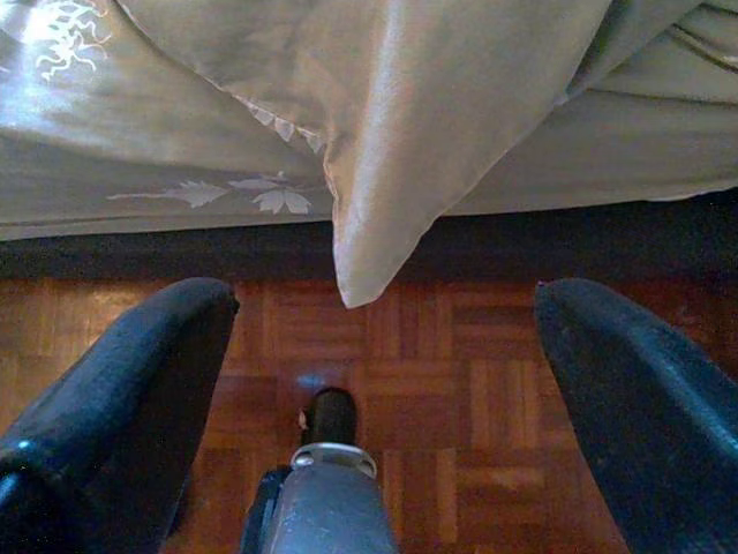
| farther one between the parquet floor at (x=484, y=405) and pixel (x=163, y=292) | parquet floor at (x=484, y=405) |
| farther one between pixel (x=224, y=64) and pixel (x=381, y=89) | pixel (x=224, y=64) |
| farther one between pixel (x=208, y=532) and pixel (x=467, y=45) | pixel (x=208, y=532) |
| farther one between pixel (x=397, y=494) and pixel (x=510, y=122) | pixel (x=397, y=494) |
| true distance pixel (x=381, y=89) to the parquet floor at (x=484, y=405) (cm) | 61.3 |
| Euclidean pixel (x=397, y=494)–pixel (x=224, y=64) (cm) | 64.1 |
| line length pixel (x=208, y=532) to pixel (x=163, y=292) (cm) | 72.6 |
